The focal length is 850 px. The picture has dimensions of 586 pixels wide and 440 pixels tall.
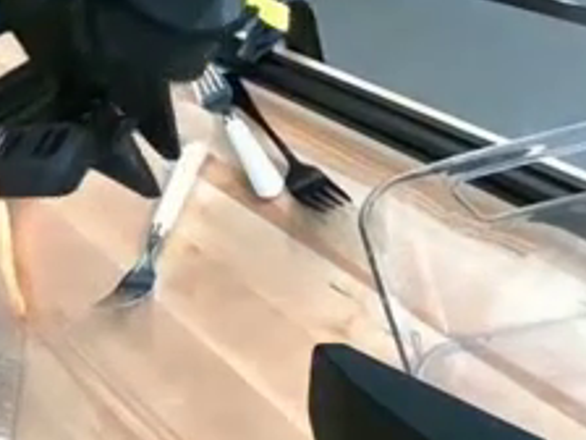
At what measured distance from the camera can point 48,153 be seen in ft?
1.344

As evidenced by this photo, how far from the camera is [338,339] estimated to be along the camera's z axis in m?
0.465

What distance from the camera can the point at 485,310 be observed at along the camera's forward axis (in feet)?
1.529

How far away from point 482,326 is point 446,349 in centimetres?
2.2

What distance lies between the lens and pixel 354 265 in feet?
1.656

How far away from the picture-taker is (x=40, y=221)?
58.1 cm

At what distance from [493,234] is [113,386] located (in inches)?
8.88

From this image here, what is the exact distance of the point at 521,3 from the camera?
2.307 metres

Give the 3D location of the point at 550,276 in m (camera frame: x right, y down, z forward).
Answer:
(0.127, 0.029, 0.476)

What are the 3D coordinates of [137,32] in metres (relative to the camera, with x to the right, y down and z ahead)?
(-0.076, -0.091, 0.405)

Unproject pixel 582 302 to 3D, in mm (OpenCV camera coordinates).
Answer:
(137, 41, 460)

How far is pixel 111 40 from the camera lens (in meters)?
0.411

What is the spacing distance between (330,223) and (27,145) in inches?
7.75

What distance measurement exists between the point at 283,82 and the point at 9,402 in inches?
12.27

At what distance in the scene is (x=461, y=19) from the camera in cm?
229.4

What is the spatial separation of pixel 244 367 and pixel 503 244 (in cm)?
15.6

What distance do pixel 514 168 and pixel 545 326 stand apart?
0.101 m

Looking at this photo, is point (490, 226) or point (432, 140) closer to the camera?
point (490, 226)

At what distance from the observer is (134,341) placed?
48.4cm
